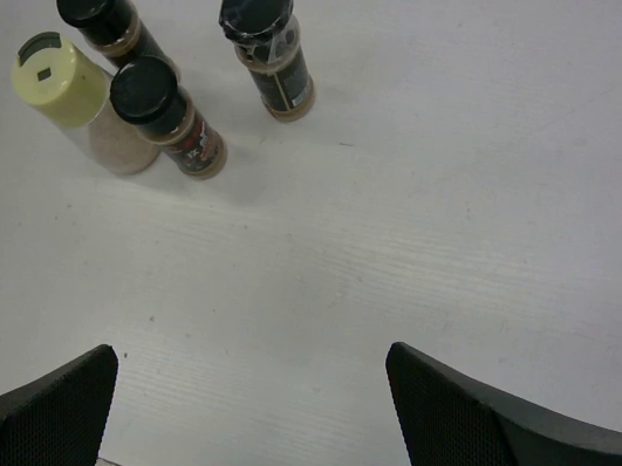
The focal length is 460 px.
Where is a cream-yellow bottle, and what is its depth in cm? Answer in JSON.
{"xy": [55, 79], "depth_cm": 26.8}
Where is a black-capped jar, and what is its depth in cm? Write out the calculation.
Position in the image: (147, 96)
Opposite edges: (145, 138), (193, 104)
Apparent size = √((193 − 145)² + (138 − 104)²) = 59 px
True size ≈ 3.5 cm
Distance from the camera = focal length × true size / apparent size = 460 × 3.5 / 59 = 27.3 cm
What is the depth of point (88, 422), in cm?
12.4
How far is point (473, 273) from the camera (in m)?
0.30
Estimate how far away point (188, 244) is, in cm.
35.3
